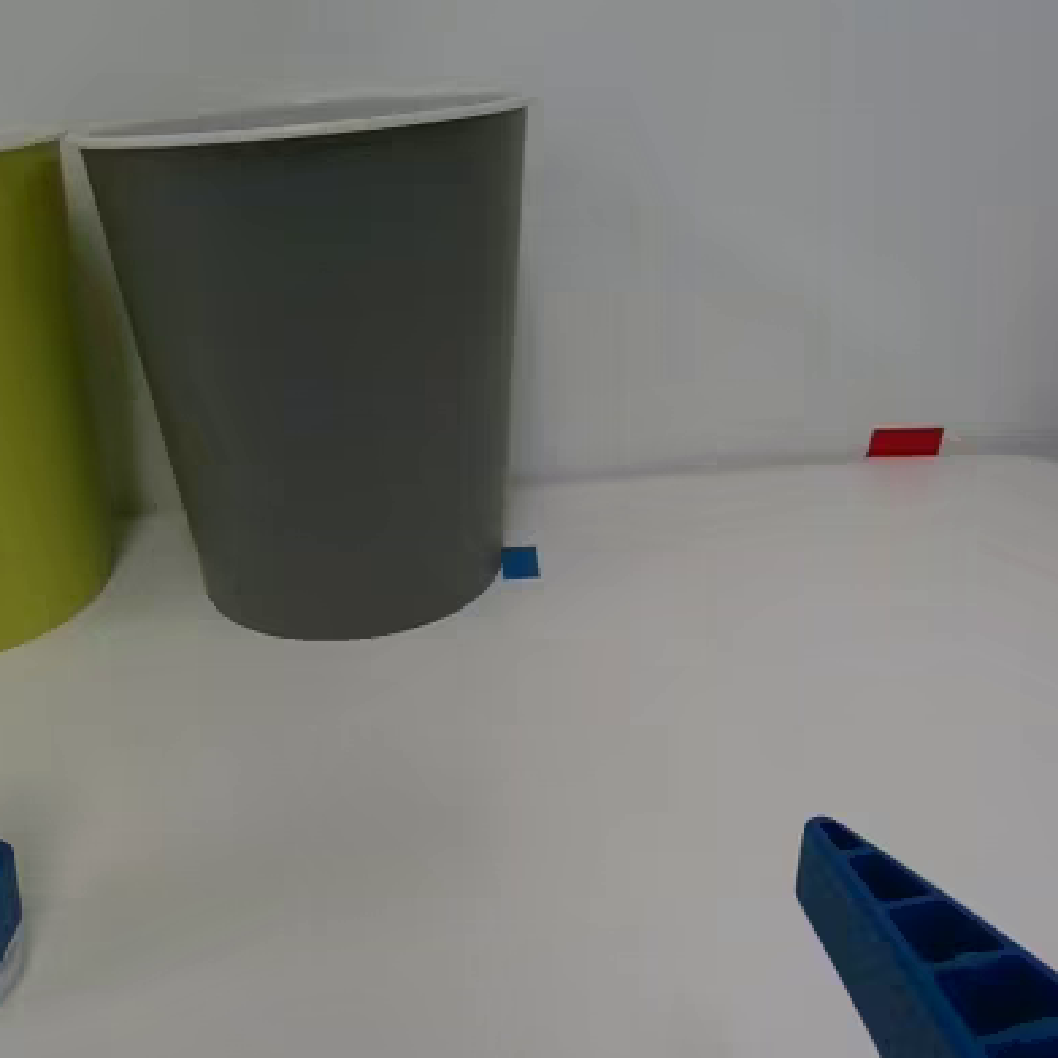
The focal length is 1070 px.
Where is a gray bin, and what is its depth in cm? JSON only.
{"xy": [326, 350], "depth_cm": 43.1}
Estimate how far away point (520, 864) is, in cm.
35.9
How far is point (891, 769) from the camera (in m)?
0.389
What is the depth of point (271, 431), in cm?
45.3
